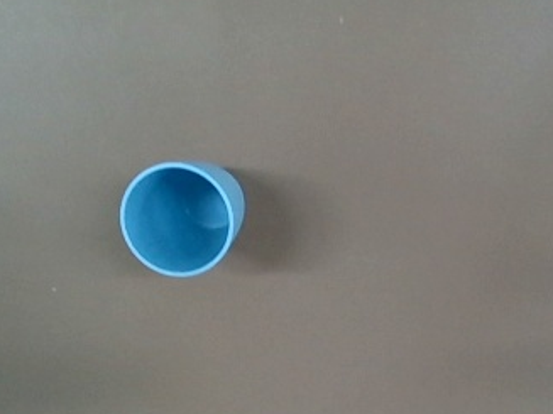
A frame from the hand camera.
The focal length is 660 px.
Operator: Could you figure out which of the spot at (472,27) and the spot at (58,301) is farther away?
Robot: Between the spot at (472,27) and the spot at (58,301), the one lying at greater depth is the spot at (58,301).
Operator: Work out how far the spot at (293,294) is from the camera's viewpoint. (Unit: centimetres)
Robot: The estimated depth of the spot at (293,294) from the camera is 56.3 cm.
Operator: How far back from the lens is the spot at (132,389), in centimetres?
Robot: The range from the camera to the spot at (132,389) is 59.7 cm.
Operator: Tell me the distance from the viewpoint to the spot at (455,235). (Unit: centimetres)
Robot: Measured from the camera, the spot at (455,235) is 53.6 cm away.
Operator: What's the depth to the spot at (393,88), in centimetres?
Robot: Along the camera's viewing axis, the spot at (393,88) is 52.7 cm out.
